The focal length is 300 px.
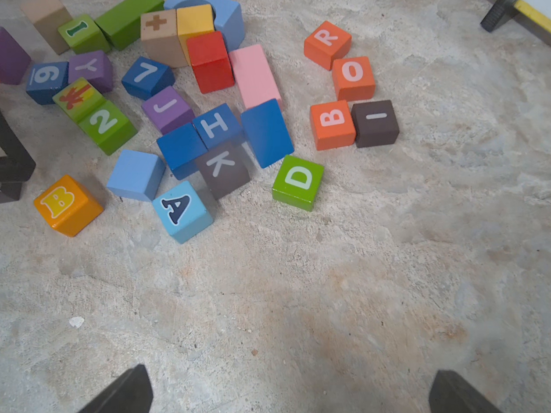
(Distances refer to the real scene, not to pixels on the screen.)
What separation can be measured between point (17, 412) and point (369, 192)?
0.27 m

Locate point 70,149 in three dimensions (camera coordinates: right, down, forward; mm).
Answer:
(-170, -44, 256)

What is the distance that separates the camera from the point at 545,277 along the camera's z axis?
18.9 centimetres

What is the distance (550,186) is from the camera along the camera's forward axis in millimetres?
213

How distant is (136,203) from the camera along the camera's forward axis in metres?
0.23

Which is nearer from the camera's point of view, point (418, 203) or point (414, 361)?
point (414, 361)

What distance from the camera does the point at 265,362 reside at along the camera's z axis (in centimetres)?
18.3

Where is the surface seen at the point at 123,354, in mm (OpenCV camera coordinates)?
(-97, 88, 192)

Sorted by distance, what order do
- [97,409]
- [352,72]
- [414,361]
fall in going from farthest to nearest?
[352,72], [414,361], [97,409]

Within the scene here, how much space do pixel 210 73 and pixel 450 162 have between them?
20.6cm

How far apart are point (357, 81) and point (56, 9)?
0.894 ft

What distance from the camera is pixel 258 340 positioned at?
0.19 meters

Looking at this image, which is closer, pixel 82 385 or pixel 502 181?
pixel 82 385

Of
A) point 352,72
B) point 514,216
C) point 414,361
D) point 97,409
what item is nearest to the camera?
point 97,409

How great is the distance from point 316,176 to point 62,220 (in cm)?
17.9

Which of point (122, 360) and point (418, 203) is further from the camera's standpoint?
point (418, 203)

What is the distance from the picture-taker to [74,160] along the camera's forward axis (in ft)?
0.83

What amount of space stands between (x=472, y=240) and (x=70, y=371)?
28.0 centimetres

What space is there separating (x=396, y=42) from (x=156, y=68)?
0.22 m

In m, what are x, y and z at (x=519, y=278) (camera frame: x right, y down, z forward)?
(0.166, 0.046, 0.190)

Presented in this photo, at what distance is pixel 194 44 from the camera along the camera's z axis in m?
0.25

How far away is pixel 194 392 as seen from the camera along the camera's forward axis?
7.09 inches

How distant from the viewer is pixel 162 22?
10.20 inches
